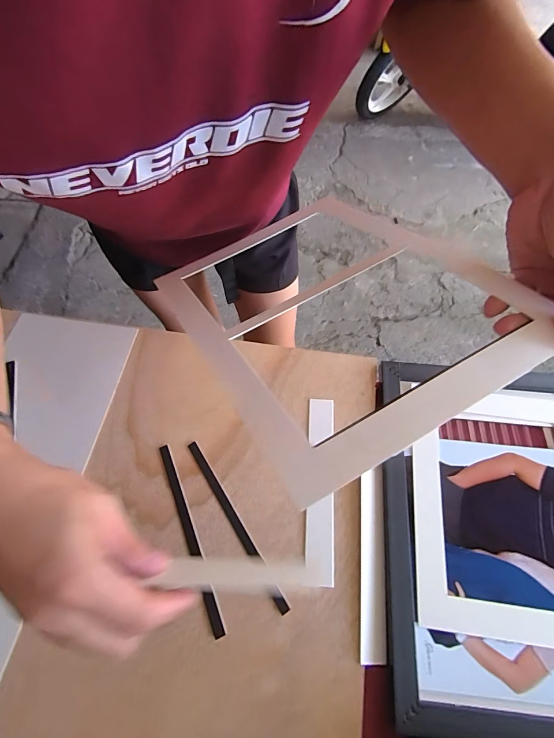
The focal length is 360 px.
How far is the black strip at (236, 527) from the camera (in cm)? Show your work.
Opposite edges: (191, 442), (286, 613)
True size ~ 18.4 cm
Size in the image = sqrt((286 - 191)**2 + (613 - 442)**2) = 196 px
Depth = focal length * true size / size in the image = 360 * 18.4 / 196 = 33.8 cm
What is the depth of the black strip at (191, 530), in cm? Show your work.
Opposite edges: (163, 444), (221, 638)
True size ~ 18.8 cm
Size in the image = sqrt((221 - 163)**2 + (638 - 444)**2) = 202 px
Depth = focal length * true size / size in the image = 360 * 18.8 / 202 = 33.5 cm
